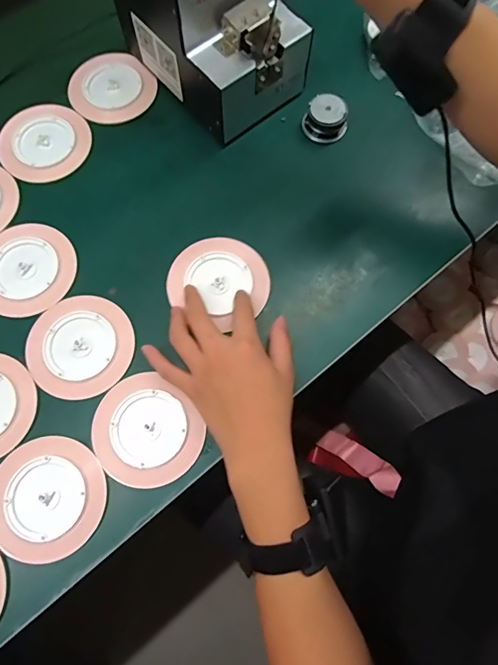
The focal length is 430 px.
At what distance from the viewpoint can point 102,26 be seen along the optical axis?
20.54 inches

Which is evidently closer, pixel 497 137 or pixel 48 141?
pixel 497 137

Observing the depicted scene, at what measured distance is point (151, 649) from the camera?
3.774 feet

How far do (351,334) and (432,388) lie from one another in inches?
7.83

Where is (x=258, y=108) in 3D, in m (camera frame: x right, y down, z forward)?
(0.010, -0.244, 0.467)

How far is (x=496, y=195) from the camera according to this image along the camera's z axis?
1.522ft

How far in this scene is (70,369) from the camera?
40.9 centimetres

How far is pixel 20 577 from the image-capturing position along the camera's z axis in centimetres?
36.0

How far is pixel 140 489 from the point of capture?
38.0cm

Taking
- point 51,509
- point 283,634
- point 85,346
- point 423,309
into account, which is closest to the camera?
point 283,634

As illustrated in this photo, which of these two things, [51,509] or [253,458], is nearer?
[253,458]

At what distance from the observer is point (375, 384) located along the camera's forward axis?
56.7cm

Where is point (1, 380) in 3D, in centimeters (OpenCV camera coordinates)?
(-23.4, 4.5, 40.6)

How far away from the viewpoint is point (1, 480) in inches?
14.97

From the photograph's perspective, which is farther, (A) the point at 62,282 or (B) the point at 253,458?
(A) the point at 62,282

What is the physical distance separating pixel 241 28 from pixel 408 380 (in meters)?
0.438

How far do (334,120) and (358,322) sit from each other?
0.739ft

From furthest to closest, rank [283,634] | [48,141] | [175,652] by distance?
[175,652] > [48,141] > [283,634]

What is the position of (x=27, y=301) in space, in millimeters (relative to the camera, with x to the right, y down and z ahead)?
(-221, -31, 428)

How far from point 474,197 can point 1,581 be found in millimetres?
591

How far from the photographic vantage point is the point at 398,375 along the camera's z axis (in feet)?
1.851

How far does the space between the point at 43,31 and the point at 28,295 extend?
0.359 m

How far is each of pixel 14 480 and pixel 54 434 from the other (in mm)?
50
